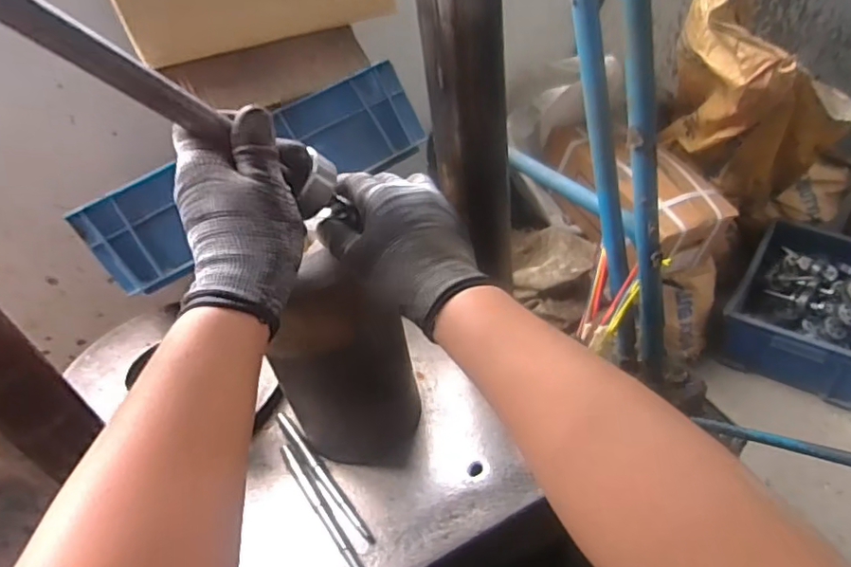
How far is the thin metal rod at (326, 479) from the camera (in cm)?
58.7
